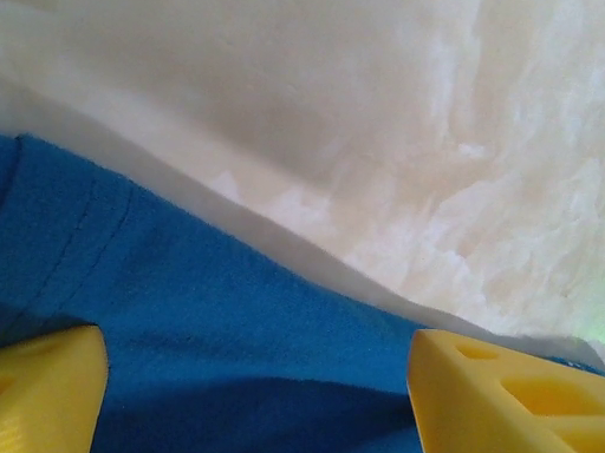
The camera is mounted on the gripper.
What is the projected distance from the fingertips to the blue cloth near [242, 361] along the approach direction, in cm? Just the number.
1.5

What lateral correction lines the TCP up with the blue cloth, in cm? Just the number. Use signs: + is left.
+0.3

